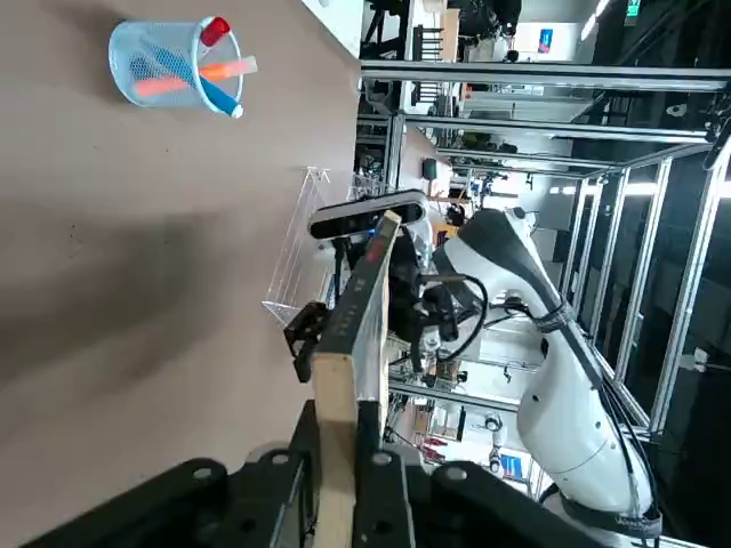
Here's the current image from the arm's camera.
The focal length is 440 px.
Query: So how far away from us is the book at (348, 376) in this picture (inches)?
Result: 4.6in
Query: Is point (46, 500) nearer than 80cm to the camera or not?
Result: yes
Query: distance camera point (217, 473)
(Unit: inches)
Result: 4.1in
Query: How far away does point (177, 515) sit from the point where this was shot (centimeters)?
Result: 9.4cm
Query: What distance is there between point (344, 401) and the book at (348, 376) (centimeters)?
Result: 0.8cm
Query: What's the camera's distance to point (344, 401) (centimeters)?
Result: 12.0cm
